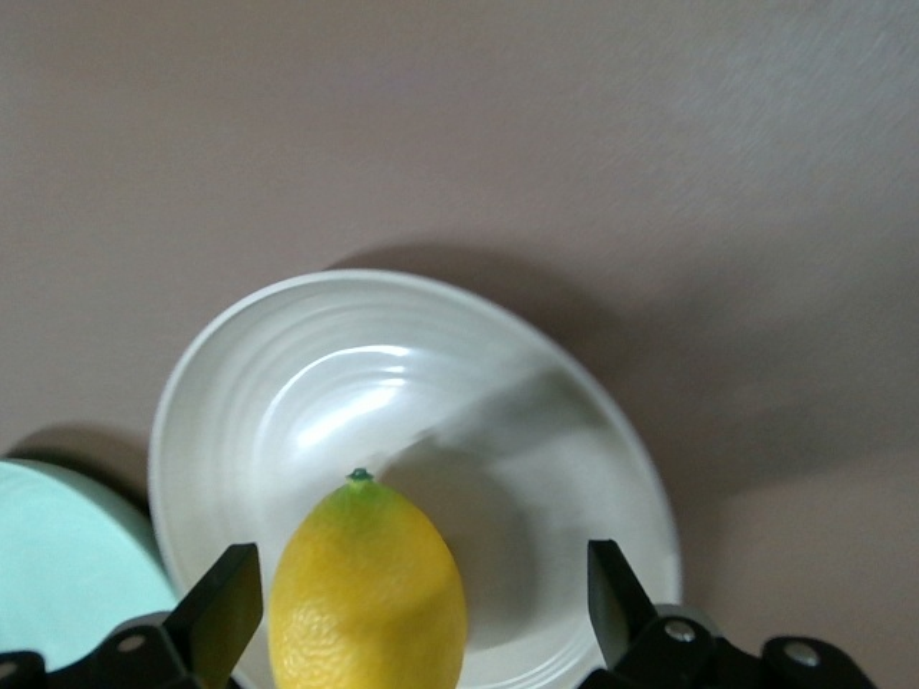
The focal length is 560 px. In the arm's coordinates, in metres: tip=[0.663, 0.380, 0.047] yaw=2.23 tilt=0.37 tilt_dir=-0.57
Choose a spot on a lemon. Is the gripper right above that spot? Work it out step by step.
Lemon: pixel (365, 603)
Where the gripper would land: (426, 549)
Error right in the image ~ -0.009 m
Error up in the image ~ -0.005 m
Image right, in the arm's axes = (cos(yaw), sin(yaw)) = (cos(2.23), sin(2.23)) = (-0.612, 0.790)
Image up, in the arm's axes = (-sin(yaw), cos(yaw)) = (-0.790, -0.612)
Move = error right * image right + error up * image up = -0.009 * (-0.612, 0.790) + (-0.005) * (-0.790, -0.612) = (0.009, -0.004) m
Target = tip + move = (0.663, 0.380) + (0.009, -0.004) = (0.672, 0.376) m
Length of the move = sqrt(0.009**2 + (-0.004)**2) = 0.010 m
Lined up (within 0.02 m)? 0.010 < 0.02, so yes
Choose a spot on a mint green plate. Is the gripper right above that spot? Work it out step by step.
Mint green plate: pixel (81, 567)
Where the gripper would land: (426, 549)
Error right in the image ~ -0.206 m
Error up in the image ~ -0.075 m
Image right, in the arm's axes = (cos(yaw), sin(yaw)) = (cos(2.23), sin(2.23)) = (-0.612, 0.790)
Image up, in the arm's axes = (-sin(yaw), cos(yaw)) = (-0.790, -0.612)
Move = error right * image right + error up * image up = -0.206 * (-0.612, 0.790) + (-0.075) * (-0.790, -0.612) = (0.185, -0.117) m
Target = tip + move = (0.663, 0.380) + (0.185, -0.117) = (0.848, 0.263) m
Length of the move = sqrt(0.185**2 + (-0.117)**2) = 0.219 m
Lined up (within 0.02 m)? 0.219 >= 0.02, so no
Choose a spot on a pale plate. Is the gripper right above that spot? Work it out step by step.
Pale plate: pixel (394, 373)
Where the gripper would land: (426, 549)
Error right in the image ~ -0.025 m
Error up in the image ~ 0.042 m
Image right, in the arm's axes = (cos(yaw), sin(yaw)) = (cos(2.23), sin(2.23)) = (-0.612, 0.790)
Image up, in the arm's axes = (-sin(yaw), cos(yaw)) = (-0.790, -0.612)
Move = error right * image right + error up * image up = -0.025 * (-0.612, 0.790) + 0.042 * (-0.790, -0.612) = (-0.018, -0.045) m
Target = tip + move = (0.663, 0.380) + (-0.018, -0.045) = (0.645, 0.335) m
Length of the move = sqrt((-0.018)**2 + (-0.045)**2) = 0.048 m
Lined up (within 0.02 m)? 0.048 >= 0.02, so no
